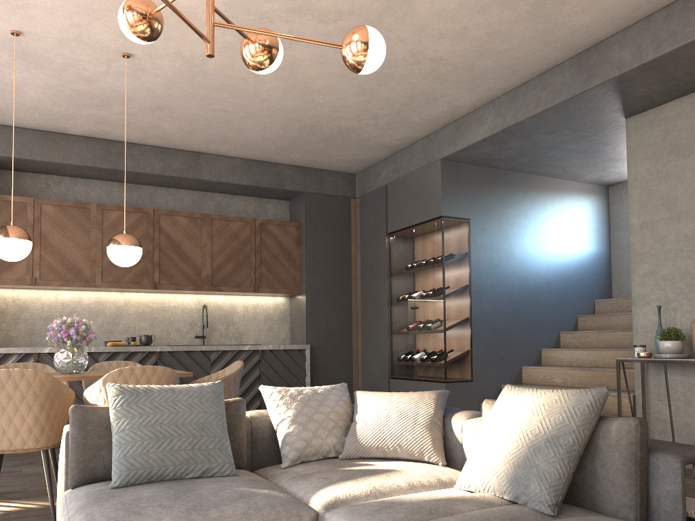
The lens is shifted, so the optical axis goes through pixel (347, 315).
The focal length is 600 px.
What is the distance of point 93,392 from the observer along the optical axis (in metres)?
3.47

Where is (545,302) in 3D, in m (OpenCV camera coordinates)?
(2.12, -0.14, 6.42)

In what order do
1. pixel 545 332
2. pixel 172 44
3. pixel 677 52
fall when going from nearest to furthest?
pixel 677 52
pixel 172 44
pixel 545 332

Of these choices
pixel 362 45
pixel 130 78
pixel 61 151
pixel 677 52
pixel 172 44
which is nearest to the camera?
pixel 362 45

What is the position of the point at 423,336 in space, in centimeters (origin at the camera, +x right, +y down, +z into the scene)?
(77, 22, 611)

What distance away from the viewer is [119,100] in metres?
5.12

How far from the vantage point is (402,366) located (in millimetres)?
6454

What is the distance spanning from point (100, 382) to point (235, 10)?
244 cm

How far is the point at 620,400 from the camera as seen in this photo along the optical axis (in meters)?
4.52

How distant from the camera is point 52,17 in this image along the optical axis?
3.84 metres

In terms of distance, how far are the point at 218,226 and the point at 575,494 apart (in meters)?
5.35

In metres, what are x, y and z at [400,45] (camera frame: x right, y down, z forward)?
(0.37, -1.91, 4.25)

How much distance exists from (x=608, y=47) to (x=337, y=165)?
3489 millimetres

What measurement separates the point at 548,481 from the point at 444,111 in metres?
4.22

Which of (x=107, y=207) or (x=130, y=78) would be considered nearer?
(x=130, y=78)

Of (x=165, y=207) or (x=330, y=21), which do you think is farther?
(x=165, y=207)

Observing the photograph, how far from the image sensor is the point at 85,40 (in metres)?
4.12

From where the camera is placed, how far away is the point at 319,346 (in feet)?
23.1

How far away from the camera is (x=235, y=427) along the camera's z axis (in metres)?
2.86

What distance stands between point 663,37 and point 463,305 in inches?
111

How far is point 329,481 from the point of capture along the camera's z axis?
2.52 metres

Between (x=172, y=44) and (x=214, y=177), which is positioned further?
(x=214, y=177)

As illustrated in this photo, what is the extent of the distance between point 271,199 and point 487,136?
3044 mm
